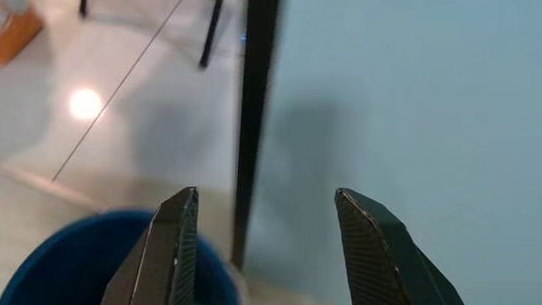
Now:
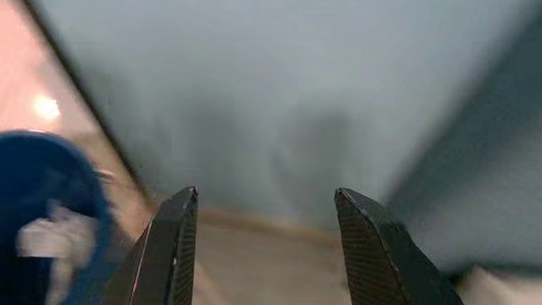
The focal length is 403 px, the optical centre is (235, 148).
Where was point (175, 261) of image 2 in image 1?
on the gripper
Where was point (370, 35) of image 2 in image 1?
out of view
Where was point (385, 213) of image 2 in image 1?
on the gripper
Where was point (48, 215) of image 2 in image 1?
hidden
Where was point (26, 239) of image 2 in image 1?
hidden
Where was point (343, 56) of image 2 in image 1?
out of view
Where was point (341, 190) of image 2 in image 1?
on the gripper
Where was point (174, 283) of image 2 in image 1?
on the gripper
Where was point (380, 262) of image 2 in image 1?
on the gripper
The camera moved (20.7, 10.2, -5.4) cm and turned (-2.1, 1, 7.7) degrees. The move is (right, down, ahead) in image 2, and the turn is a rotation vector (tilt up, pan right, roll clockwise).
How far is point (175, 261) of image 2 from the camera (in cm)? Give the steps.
Match in image 1: it moves with the camera, so can't triangulate
Estimated depth ≈ 7.8 cm
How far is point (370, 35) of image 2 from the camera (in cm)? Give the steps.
Match in image 1: out of view, so can't triangulate
Estimated depth ≈ 28.9 cm
